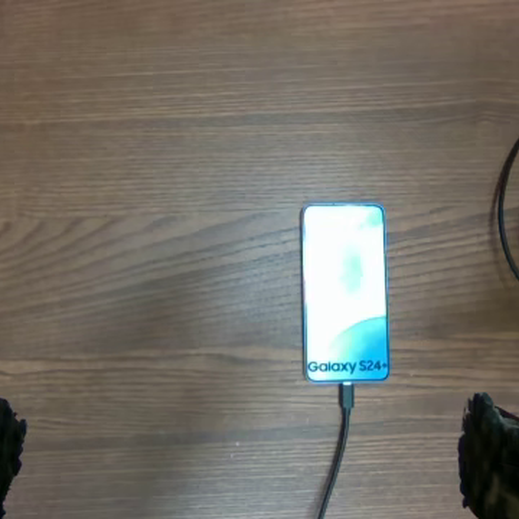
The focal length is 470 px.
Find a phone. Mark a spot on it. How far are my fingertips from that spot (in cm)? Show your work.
Where the fingertips would meet: at (241, 426), depth: about 9.5 cm
Phone: at (346, 323), depth: about 41.3 cm
Ahead = object depth - fingertip depth = 41.3 - 9.5 = 31.8 cm
Right of the fingertips: about 8.9 cm
Down from the fingertips: about 2.2 cm
Straight-line distance = sqrt(ahead^2 + right^2 + down^2) = sqrt(31.8^2 + 8.9^2 + 2.2^2) = 33.1 cm
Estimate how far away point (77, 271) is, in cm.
41.5
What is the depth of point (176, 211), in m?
0.425
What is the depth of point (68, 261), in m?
0.416
